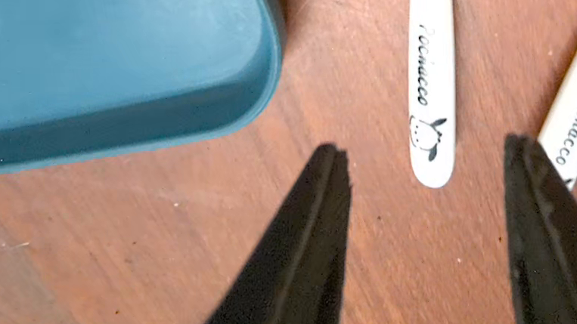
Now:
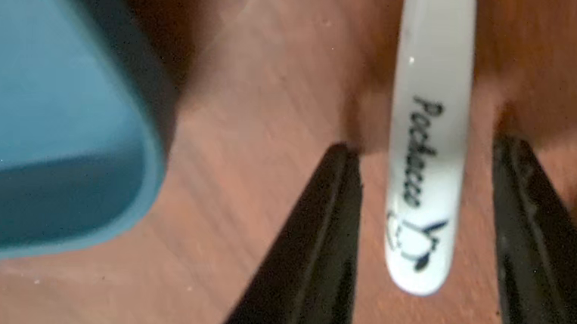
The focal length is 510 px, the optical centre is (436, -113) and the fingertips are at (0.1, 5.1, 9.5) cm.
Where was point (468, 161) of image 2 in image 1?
[457, 71]
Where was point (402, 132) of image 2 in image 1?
[414, 49]
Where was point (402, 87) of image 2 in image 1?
[413, 17]
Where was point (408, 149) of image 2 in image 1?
[418, 62]
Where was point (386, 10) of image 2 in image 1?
out of view
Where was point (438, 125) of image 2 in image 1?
[435, 44]
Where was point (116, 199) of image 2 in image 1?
[243, 102]
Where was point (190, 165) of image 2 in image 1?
[285, 97]
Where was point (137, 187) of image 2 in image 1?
[260, 92]
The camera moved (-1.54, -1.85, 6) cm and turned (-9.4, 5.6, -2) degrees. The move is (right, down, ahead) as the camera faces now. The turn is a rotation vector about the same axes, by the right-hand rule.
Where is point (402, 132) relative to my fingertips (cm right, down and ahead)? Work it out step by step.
Same point in image 1: (414, 49)
Lens distortion: small
With the camera's turn undone = (414, 49) rotated by (9.4, -5.6, 2) degrees = (361, -40)
Disparity in y = -40 - 132 = -172 px
Pixels from centre = -40 - (-113) = 73 px
Depth = (focal length * move down - pixels from centre * move ahead) / disparity = (510 * (-1.85) - 73 * 6) / (-172) = (-943.5 - 438) / (-172) = -1381.5 / (-172) = 8.0 cm
Right of the camera ≈ -0.5 cm
Down from the camera ≈ 3.6 cm
Offset = (right, down, depth) - fingertips = (-0.5, 3.6, 8.0) - (0.1, 5.1, 9.5) = (-0.6, -1.5, -1.5) cm
Would closing now pinch that exact spot? no
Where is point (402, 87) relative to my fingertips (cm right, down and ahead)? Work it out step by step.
Same point in image 1: (413, 17)
Lens distortion: small
With the camera's turn undone = (413, 17) rotated by (9.4, -5.6, 2) degrees = (361, -70)
Disparity in y = -70 - 87 = -157 px
Pixels from centre = -70 - (-113) = 43 px
Depth = (focal length * move down - pixels from centre * move ahead) / disparity = (510 * (-1.85) - 43 * 6) / (-157) = (-943.5 - 258) / (-157) = -1201.5 / (-157) = 7.7 cm
Right of the camera ≈ -0.5 cm
Down from the camera ≈ 2.8 cm
Offset = (right, down, depth) - fingertips = (-0.5, 2.8, 7.7) - (0.1, 5.1, 9.5) = (-0.6, -2.3, -1.8) cm
Would closing now pinch that exact spot? no
